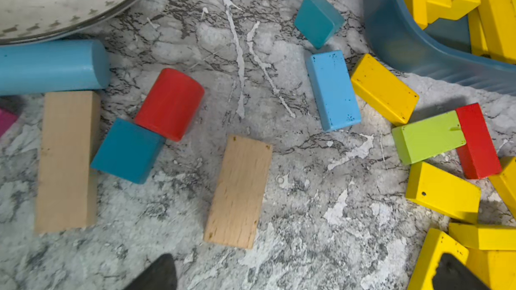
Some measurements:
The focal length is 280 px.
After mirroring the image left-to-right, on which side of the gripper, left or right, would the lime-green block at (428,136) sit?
left
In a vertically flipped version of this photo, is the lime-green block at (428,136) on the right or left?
right
